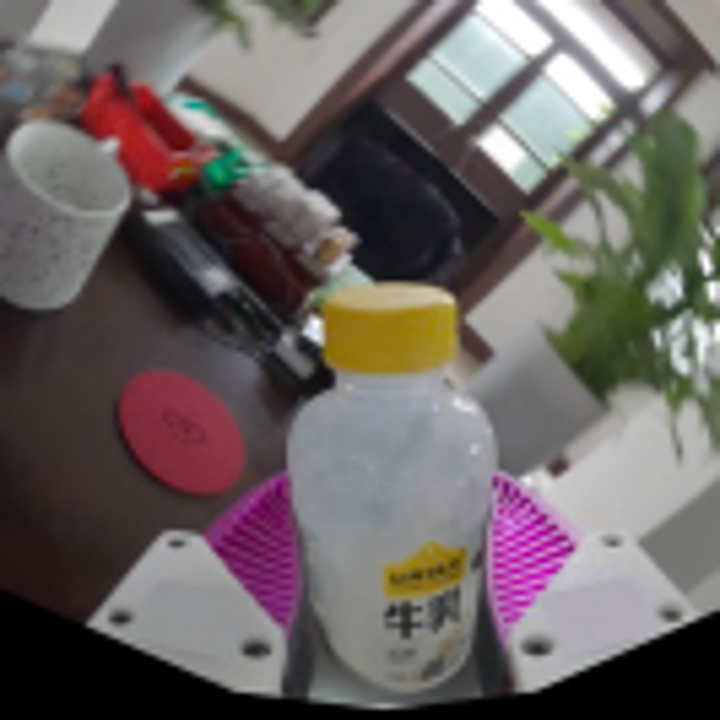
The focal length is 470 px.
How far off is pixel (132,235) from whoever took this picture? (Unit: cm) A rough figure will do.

Looks like 36cm.

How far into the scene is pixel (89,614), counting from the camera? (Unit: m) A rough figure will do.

Its depth is about 0.16m.

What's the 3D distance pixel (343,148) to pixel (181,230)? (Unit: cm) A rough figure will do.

~64cm

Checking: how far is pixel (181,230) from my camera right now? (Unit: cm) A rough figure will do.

Estimated at 39cm.

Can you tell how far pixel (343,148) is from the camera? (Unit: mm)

922mm.

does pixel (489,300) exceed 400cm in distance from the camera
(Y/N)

N

